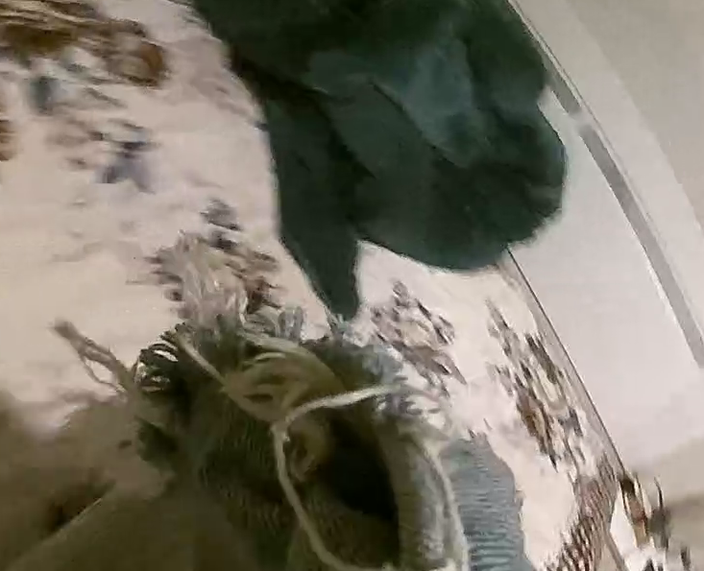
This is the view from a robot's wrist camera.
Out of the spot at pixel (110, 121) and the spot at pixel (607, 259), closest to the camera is the spot at pixel (110, 121).
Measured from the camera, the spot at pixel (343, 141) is 0.97 m away.
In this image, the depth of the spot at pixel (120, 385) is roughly 0.58 m.
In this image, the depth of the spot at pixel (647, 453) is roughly 1.58 m.
